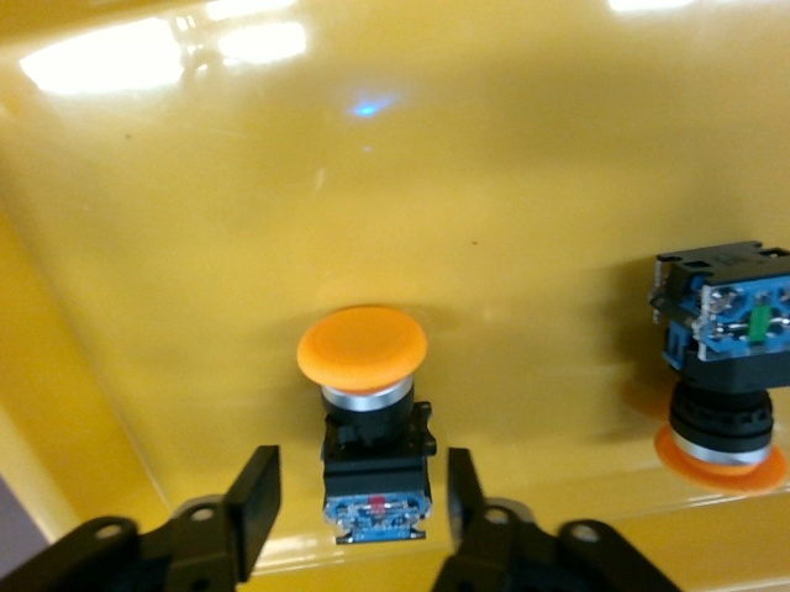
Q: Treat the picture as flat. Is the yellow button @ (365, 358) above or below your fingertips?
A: above
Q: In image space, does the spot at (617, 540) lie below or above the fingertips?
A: below
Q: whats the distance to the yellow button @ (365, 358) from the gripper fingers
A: 5 centimeters
